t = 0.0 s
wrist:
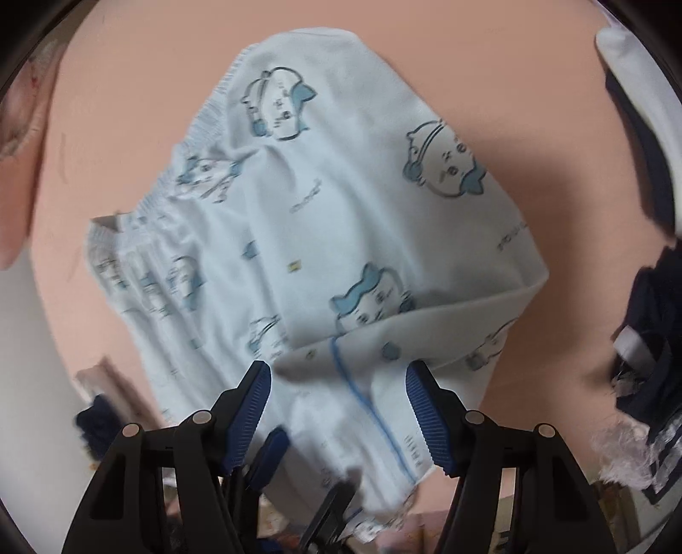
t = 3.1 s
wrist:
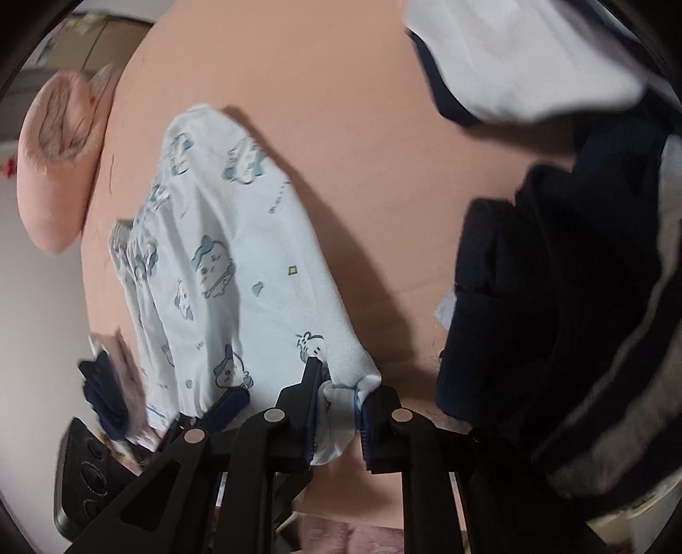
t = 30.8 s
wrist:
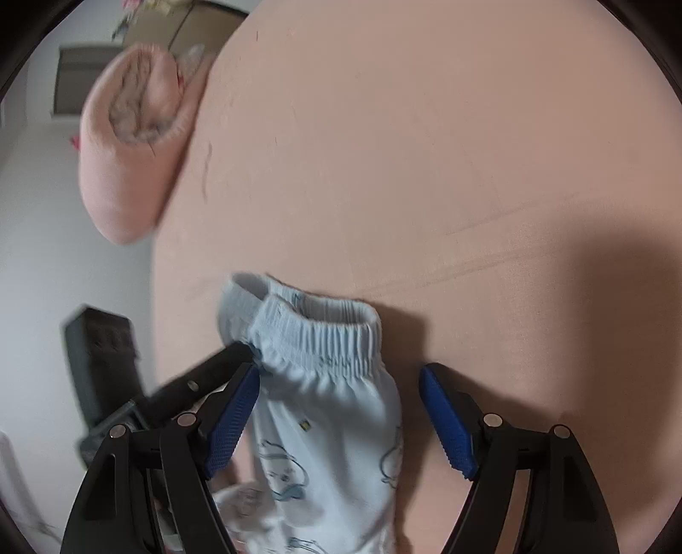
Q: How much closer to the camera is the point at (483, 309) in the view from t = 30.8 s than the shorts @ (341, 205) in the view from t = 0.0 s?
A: 2.4 cm
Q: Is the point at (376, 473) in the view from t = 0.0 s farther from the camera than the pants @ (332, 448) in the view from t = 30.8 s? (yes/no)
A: yes
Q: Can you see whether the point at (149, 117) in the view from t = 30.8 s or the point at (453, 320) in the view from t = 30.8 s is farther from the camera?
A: the point at (149, 117) in the view from t = 30.8 s
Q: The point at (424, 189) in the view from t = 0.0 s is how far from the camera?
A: 10.0 cm
